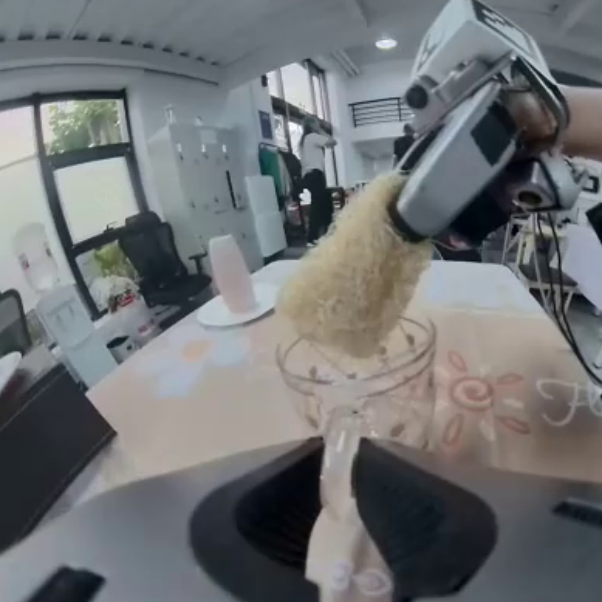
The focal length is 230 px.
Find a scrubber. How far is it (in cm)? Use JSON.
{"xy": [352, 282], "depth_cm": 9.4}
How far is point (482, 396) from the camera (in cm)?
18.6
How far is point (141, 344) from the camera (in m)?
1.67
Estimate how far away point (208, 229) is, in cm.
196.9
